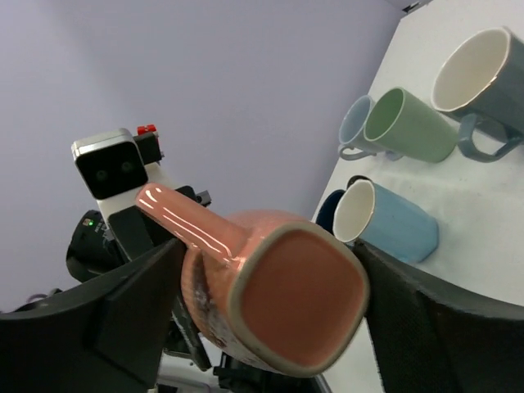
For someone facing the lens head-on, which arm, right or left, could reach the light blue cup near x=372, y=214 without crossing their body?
Left.
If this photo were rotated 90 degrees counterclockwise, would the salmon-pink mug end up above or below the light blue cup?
Below.
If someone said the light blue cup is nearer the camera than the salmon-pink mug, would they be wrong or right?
Wrong.
